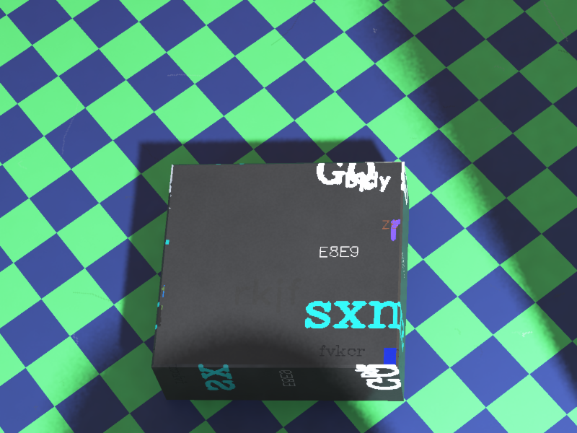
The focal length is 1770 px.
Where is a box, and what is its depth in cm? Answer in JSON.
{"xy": [284, 282], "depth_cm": 59.6}
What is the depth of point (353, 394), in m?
0.598
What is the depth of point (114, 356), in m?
0.623
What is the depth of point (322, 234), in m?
0.602
